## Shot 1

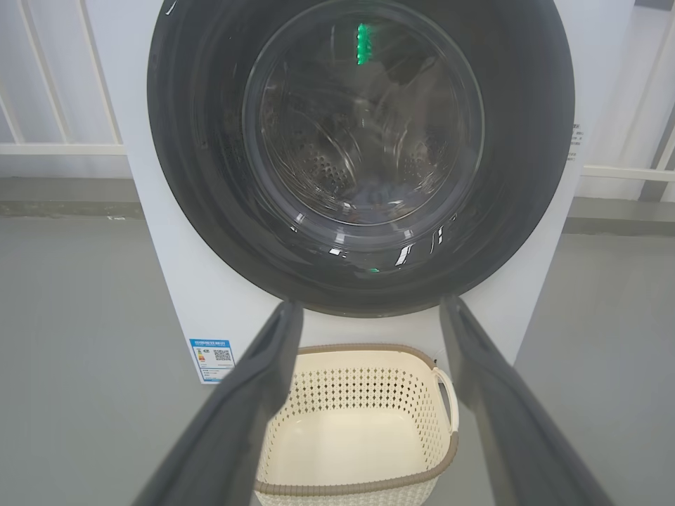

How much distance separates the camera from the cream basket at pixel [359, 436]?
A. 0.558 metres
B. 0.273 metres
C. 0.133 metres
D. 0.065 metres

A

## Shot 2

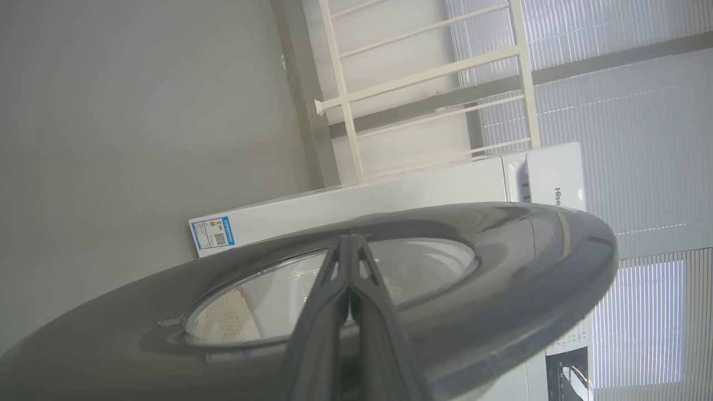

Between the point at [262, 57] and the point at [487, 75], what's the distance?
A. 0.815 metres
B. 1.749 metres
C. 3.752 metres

A

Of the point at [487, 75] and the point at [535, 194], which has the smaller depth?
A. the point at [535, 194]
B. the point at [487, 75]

A

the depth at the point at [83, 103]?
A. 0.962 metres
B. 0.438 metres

B

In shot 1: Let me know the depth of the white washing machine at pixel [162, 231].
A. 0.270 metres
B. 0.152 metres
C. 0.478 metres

C

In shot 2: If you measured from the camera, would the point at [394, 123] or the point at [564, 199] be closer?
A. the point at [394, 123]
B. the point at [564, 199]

B

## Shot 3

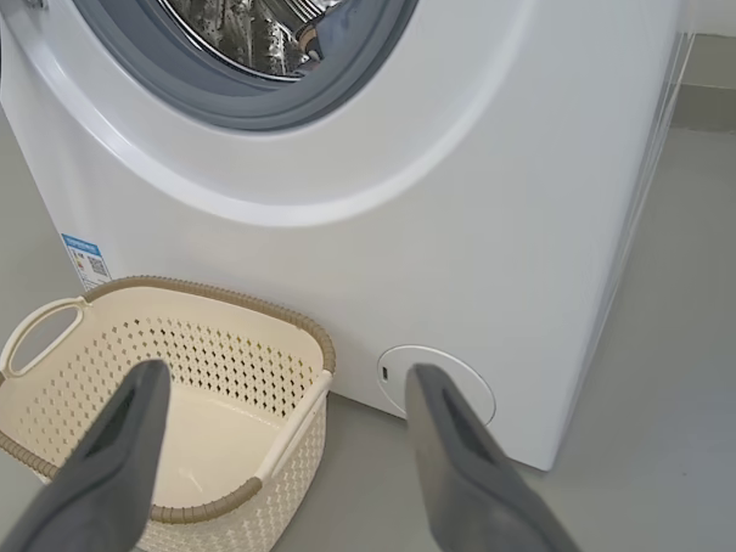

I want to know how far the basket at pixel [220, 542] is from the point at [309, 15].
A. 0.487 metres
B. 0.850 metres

A

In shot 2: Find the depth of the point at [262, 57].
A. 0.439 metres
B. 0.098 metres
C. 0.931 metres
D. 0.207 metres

C

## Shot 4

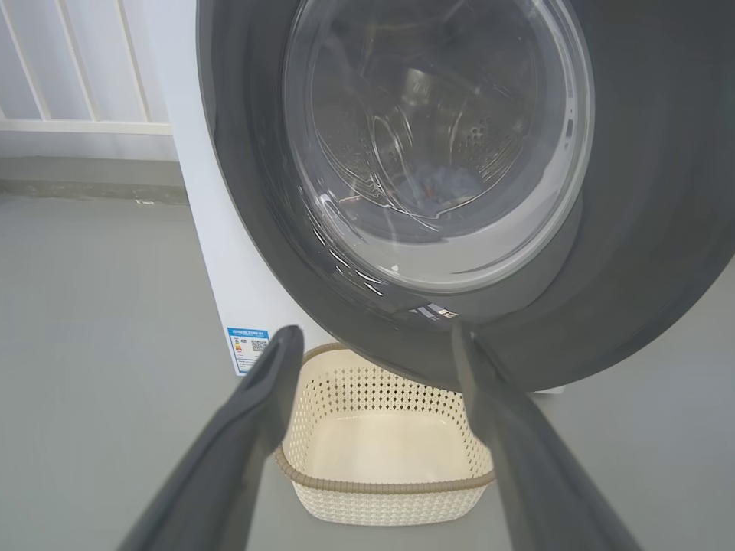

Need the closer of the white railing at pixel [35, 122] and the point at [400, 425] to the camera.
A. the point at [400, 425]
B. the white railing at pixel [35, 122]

A

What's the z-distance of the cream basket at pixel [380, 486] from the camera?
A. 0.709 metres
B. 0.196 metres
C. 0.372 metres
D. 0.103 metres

C

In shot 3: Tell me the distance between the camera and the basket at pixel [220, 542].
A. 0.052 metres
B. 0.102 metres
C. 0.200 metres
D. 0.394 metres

D

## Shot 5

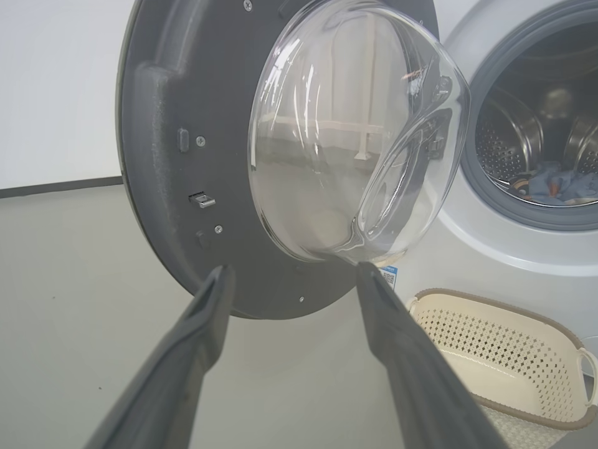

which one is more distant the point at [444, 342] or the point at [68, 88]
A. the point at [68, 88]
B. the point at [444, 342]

A

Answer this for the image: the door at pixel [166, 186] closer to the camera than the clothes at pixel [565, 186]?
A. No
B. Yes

B

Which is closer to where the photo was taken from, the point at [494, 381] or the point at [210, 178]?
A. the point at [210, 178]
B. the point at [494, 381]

A

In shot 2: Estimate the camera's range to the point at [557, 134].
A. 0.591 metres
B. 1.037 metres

B

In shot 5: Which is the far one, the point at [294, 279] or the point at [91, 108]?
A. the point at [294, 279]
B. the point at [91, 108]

B

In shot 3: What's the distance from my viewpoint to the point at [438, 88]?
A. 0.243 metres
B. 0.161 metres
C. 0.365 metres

C

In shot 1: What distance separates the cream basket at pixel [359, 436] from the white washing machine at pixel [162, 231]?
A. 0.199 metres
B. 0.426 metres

B

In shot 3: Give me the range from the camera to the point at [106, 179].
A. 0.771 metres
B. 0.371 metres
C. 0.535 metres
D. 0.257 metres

C

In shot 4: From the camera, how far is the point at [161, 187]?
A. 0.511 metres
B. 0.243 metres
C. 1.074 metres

C

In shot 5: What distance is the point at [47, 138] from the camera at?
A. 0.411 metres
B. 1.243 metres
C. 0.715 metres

B

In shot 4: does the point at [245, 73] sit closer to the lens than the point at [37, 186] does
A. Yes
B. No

A

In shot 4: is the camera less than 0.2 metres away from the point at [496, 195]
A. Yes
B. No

B

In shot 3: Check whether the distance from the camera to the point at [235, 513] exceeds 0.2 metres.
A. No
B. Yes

B

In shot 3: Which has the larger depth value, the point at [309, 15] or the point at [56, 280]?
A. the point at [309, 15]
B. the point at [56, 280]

B

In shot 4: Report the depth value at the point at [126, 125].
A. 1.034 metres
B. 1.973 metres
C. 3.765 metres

A

